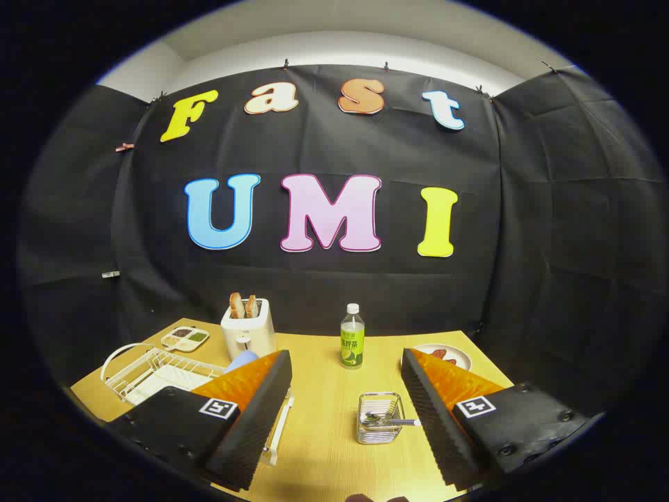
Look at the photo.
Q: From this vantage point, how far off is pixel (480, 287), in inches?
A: 32.8 inches
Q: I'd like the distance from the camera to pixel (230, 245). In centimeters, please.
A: 76.5 centimeters
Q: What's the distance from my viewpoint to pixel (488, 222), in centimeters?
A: 80.9 centimeters
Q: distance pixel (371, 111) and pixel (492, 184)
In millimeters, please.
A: 628 millimeters
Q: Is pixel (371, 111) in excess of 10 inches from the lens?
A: yes
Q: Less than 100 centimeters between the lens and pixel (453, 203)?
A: yes
